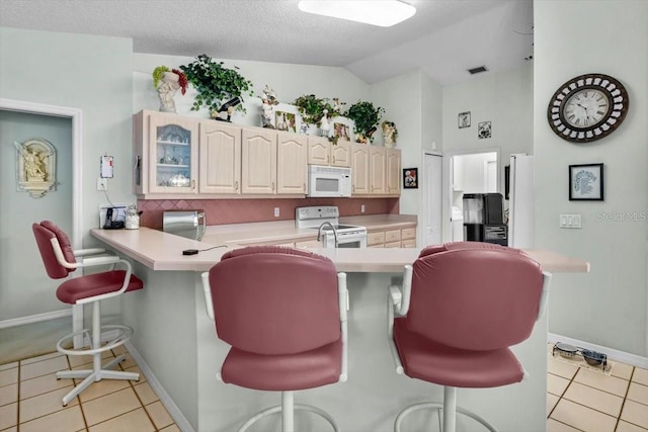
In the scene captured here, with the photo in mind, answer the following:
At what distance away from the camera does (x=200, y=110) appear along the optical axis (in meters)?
3.54

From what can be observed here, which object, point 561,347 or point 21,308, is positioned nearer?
point 561,347

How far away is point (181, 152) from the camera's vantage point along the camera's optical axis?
10.6 feet

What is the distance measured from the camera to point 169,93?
318 centimetres

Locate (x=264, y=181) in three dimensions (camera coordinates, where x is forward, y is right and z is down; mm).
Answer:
(3777, -635, -369)

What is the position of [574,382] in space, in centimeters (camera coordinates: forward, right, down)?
(235, 167, 111)

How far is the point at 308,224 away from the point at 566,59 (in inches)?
121

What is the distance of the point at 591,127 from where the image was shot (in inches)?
109

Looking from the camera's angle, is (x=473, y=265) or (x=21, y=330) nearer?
(x=473, y=265)

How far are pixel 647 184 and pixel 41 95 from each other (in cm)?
463

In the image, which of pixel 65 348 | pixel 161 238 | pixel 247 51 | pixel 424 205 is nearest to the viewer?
pixel 161 238

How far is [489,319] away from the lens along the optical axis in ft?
3.43

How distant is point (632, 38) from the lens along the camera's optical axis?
8.49 ft

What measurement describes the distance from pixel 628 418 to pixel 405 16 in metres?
3.20

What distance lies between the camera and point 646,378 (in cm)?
243

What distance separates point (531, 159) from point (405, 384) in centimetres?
246

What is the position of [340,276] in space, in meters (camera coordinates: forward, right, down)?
(1.10, 0.05, 0.19)

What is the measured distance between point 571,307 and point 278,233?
280 centimetres

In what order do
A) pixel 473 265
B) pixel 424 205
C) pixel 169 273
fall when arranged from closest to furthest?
pixel 473 265
pixel 169 273
pixel 424 205

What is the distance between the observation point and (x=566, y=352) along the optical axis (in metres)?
2.72

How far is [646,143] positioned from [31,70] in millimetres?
4647

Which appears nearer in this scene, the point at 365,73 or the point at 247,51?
the point at 247,51

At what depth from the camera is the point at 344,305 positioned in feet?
3.74
